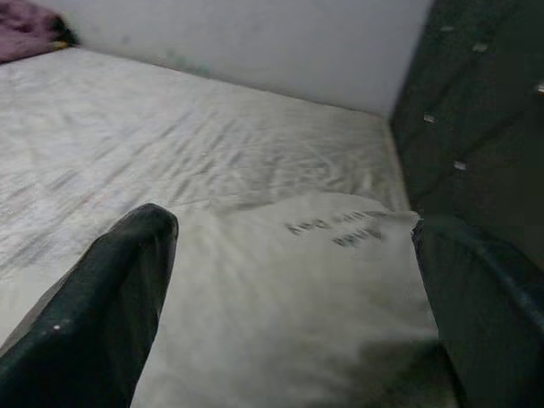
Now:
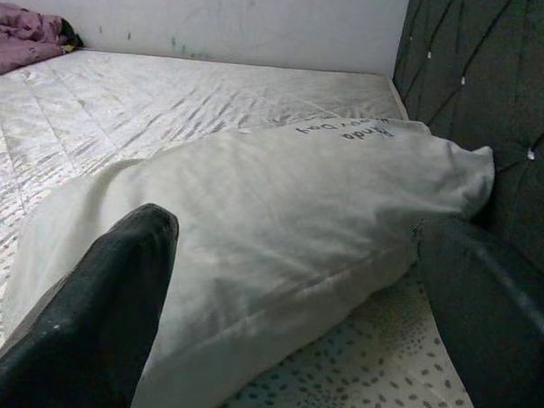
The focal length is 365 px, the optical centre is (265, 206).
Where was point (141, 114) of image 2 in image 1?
[128, 140]
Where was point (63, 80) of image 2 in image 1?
[49, 86]
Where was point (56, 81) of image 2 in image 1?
[42, 86]
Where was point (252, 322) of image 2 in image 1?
out of view
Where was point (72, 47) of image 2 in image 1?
[65, 44]
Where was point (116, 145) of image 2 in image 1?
[97, 181]
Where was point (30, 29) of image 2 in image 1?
[20, 20]
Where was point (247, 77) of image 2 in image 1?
[243, 103]
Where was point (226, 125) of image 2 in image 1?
[216, 165]
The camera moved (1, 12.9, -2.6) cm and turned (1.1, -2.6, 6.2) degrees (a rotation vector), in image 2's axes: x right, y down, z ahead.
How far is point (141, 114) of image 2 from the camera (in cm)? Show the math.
Same point in image 1: (128, 140)
Lens distortion: small
Without the rotation = (128, 140) rotated by (-1.1, 2.6, -6.2) degrees = (141, 162)
Disparity in y = 162 − 114 = 48 px
Pixels from centre = 162 − 206 = -44 px
Depth = (focal length × move down − pixels from centre × move ahead) ÷ disparity = (365 × 12.9 − (-44) × (-2.6)) ÷ 48 = (4708.5 − 114.4) ÷ 48 = 4594.1 ÷ 48 = 95.7 cm
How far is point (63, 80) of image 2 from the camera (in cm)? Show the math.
Same point in image 1: (49, 86)
Lens distortion: small
Without the rotation = (49, 86) rotated by (-1.1, 2.6, -6.2) degrees = (61, 119)
Disparity in y = 119 − 80 = 39 px
Pixels from centre = 119 − 206 = -87 px
Depth = (focal length × move down − pixels from centre × move ahead) ÷ disparity = (365 × 12.9 − (-87) × (-2.6)) ÷ 39 = (4708.5 − 226.2) ÷ 39 = 4482.3 ÷ 39 = 114.9 cm
